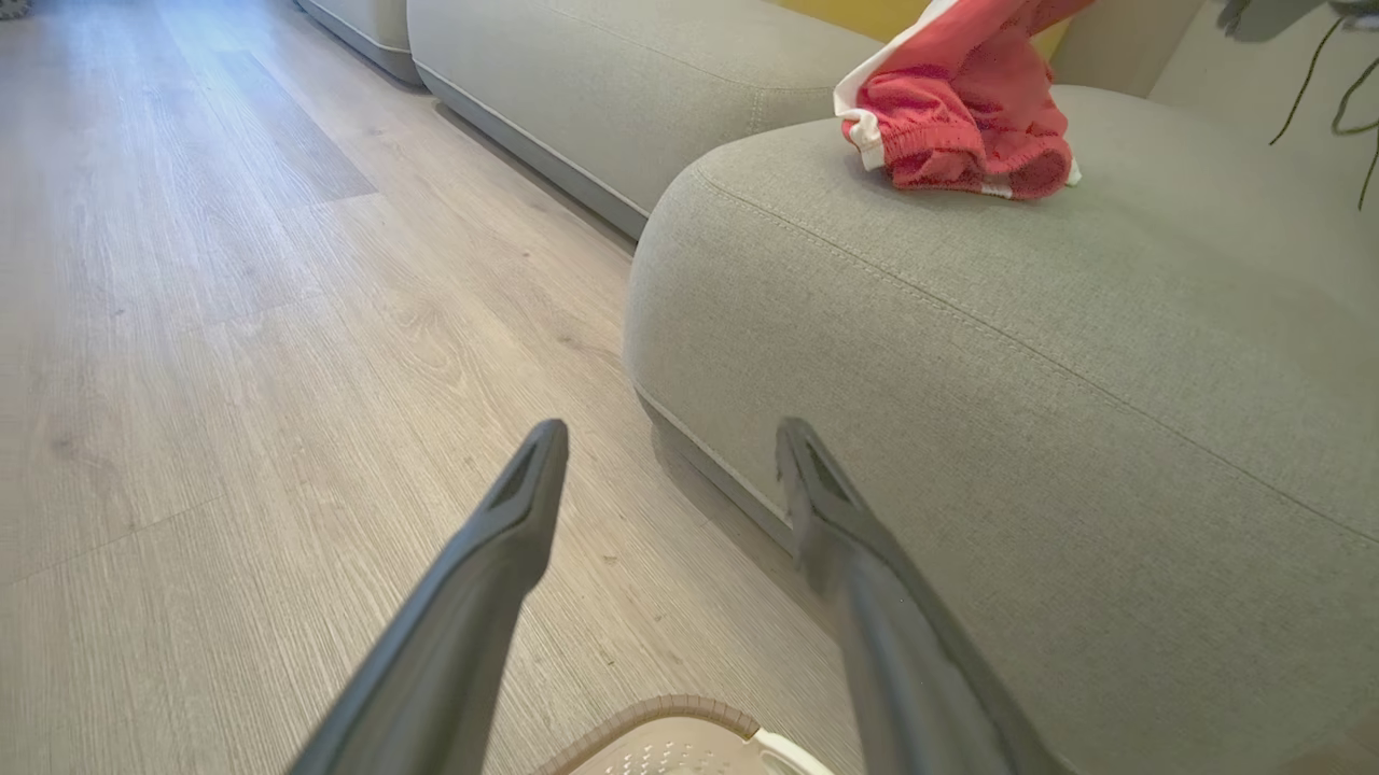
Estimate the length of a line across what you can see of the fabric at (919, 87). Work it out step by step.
Real size ≈ 14.1 cm
Opposite edges: (840, 81), (1052, 99)
Size in the image = √((1052 - 840)² + (99 - 81)²) = 213 px
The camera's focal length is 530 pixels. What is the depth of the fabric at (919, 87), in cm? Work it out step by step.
Depth = focal length · real size / size in the image = 530 · 14.1 / 213 = 35.1 cm
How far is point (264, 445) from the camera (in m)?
0.568
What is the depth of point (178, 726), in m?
0.373
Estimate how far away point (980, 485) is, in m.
0.307
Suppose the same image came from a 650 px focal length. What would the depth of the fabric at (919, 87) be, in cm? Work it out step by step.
Depth = focal length · real size / size in the image = 650 · 14.1 / 213 = 43.0 cm
